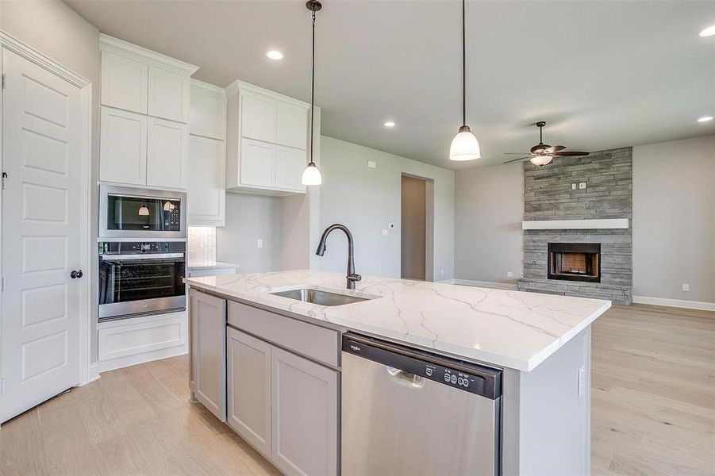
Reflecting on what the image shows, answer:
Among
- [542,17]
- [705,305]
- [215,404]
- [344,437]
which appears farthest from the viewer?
[705,305]

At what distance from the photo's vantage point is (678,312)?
5.41 m

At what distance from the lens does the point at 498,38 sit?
2.90m

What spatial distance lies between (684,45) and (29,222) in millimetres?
5151

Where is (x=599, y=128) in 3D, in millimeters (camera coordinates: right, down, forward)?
(3510, -1594, 5195)

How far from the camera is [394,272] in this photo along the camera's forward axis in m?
7.04

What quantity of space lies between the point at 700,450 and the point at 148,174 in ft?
14.4

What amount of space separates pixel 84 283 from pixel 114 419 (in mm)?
1114

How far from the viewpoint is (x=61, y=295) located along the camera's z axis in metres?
2.62

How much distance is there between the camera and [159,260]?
332 centimetres

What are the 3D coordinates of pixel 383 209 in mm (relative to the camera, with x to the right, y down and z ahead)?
(491, -528, 6715)

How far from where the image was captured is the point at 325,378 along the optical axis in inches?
56.5

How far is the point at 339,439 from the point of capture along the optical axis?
1.39 m

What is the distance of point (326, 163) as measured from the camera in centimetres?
572

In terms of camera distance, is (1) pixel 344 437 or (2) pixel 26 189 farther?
(2) pixel 26 189

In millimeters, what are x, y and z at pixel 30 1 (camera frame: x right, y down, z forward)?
(-2112, -1530, 2314)

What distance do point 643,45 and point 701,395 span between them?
9.19 ft

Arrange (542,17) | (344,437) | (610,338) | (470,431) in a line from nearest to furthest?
(470,431) → (344,437) → (542,17) → (610,338)

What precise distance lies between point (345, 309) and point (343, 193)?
4587 mm

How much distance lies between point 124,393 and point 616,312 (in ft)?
20.5

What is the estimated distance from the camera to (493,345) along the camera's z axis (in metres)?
1.01

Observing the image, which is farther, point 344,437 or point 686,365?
point 686,365

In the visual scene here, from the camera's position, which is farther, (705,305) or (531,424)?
(705,305)
